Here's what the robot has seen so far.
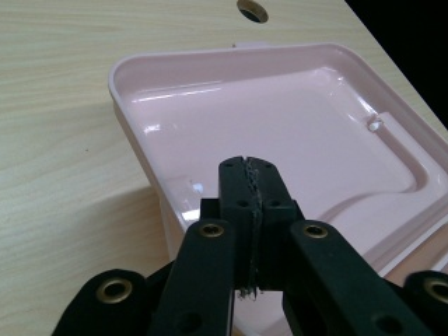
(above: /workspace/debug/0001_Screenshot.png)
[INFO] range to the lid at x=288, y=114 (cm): 23.5
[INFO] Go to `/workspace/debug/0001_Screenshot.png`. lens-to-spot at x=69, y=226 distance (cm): 21.0
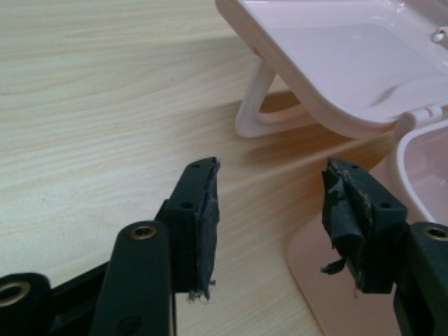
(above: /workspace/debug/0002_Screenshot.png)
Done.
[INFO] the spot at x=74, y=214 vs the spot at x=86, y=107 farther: spot at x=86, y=107
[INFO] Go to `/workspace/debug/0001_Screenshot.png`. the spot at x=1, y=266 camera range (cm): 18.4
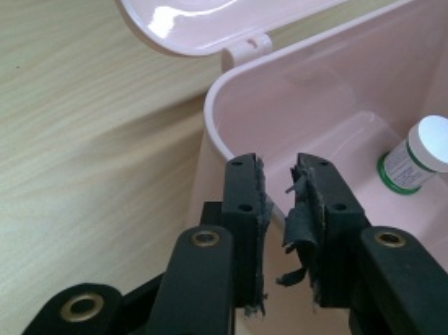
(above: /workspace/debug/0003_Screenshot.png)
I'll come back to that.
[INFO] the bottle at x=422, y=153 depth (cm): 22.5
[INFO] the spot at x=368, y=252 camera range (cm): 6.6
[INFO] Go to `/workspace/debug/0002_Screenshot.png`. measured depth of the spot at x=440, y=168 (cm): 28.4
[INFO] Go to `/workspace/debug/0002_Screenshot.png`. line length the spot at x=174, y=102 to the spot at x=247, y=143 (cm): 7.2
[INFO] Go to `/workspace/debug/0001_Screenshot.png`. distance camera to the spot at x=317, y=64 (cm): 27.2
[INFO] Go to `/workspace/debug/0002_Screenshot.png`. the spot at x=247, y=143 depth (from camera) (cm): 26.3
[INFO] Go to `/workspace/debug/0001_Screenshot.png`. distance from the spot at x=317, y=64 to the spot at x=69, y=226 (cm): 24.1
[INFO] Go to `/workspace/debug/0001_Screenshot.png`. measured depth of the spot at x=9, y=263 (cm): 18.6
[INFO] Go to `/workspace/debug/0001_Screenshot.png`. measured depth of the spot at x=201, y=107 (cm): 20.8
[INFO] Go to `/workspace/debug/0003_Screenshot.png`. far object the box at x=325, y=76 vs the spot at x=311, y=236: box at x=325, y=76
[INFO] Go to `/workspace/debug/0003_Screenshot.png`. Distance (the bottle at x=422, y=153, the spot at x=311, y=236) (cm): 18.3
